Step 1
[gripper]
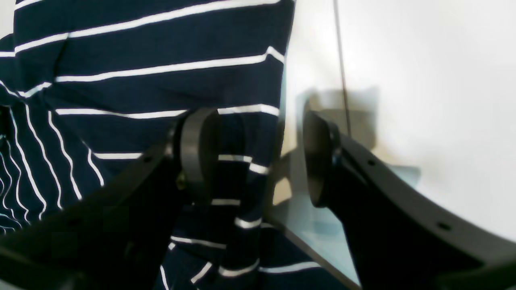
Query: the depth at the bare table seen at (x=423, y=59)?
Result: 9.5 cm
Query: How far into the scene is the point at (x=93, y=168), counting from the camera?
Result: 16.6 cm
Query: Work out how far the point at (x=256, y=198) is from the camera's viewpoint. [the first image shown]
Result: 10.4 cm
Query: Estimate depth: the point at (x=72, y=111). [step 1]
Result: 12.3 cm
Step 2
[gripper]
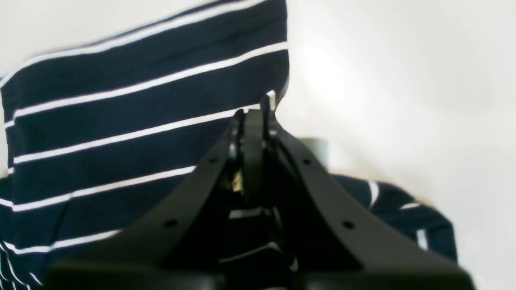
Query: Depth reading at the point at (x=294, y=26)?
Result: 12.2 cm
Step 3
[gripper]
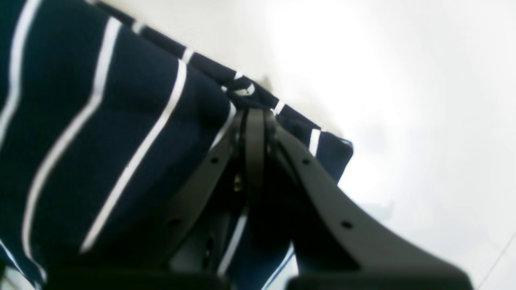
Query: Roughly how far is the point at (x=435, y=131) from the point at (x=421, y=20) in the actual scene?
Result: 5.8 cm
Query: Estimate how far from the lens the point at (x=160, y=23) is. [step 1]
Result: 11.6 cm
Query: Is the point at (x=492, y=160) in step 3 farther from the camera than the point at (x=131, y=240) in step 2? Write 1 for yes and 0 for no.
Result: 1
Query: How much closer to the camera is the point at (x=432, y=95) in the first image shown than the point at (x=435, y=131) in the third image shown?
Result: 2.3 cm
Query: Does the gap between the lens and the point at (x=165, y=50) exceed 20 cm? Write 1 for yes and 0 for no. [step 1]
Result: 0
